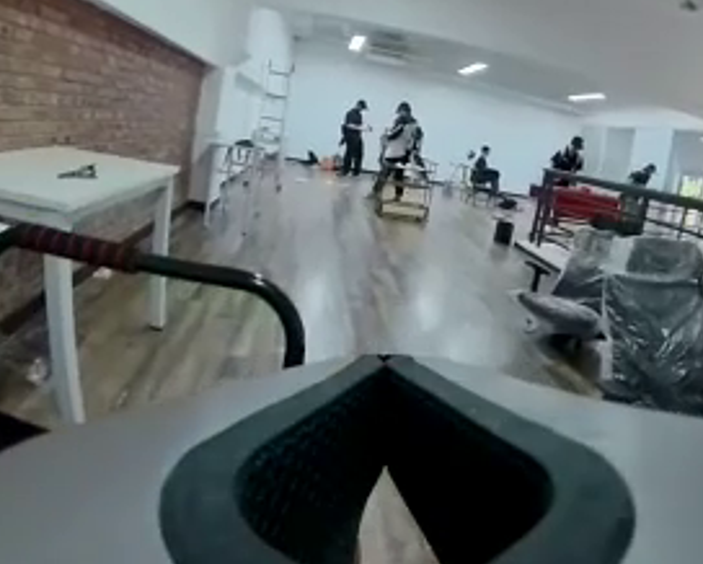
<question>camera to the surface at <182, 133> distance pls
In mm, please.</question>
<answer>roughly 2979 millimeters</answer>
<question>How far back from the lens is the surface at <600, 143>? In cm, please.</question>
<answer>roughly 459 centimeters</answer>
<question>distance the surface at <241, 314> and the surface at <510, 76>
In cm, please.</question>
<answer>roughly 440 centimeters</answer>
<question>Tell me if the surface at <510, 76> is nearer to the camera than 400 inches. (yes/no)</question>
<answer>yes</answer>
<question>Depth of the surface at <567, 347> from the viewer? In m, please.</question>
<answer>roughly 2.19 meters</answer>
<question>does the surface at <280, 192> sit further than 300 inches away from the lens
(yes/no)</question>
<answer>no</answer>
